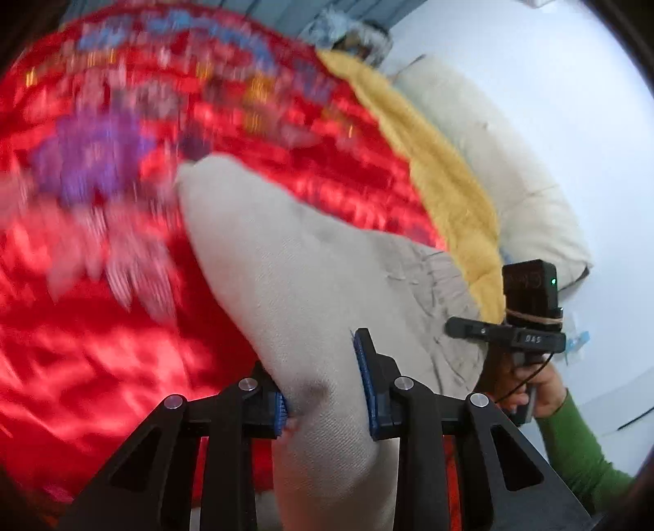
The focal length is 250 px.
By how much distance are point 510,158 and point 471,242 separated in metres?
0.598

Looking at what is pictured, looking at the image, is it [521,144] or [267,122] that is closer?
[267,122]

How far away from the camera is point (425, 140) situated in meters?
0.859

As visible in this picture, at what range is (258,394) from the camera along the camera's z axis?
0.252 ft

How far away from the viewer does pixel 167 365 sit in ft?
0.518

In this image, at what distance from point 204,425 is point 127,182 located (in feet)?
0.856

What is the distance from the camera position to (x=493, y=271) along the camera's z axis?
61.9 centimetres

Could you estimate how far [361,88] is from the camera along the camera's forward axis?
98.5 cm

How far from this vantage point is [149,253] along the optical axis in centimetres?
18.8

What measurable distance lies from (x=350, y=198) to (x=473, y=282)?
0.441 metres

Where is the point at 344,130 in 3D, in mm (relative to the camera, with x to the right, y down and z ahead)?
(52, -368, 587)

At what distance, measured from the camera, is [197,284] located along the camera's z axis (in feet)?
0.673

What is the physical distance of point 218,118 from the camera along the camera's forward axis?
1.034 feet

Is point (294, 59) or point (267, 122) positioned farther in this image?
point (294, 59)

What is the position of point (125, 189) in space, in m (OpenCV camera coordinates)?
(-0.209, -0.085, 0.191)

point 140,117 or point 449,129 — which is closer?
point 140,117

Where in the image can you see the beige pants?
[327, 282]

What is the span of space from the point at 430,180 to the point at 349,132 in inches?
14.55

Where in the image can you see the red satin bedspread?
[102, 327]
